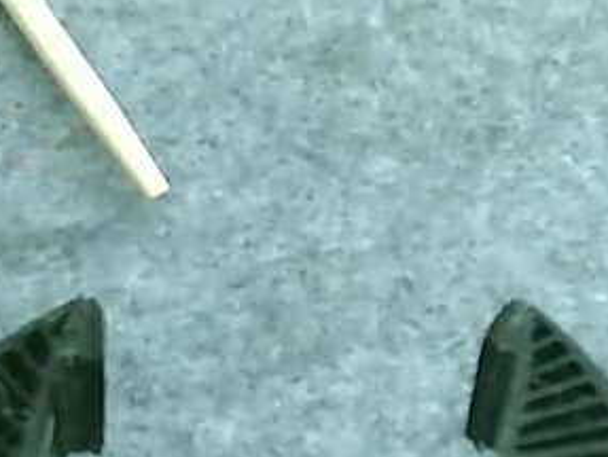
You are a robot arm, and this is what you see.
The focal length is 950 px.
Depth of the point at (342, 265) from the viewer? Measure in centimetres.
The camera is 15.7 cm from the point at (342, 265).

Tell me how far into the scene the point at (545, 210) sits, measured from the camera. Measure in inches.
I'd say 6.6 in.

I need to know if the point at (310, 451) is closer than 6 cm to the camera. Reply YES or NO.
NO.

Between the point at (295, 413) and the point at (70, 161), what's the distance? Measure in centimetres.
approx 5.3 cm

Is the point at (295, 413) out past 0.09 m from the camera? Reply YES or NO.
YES.

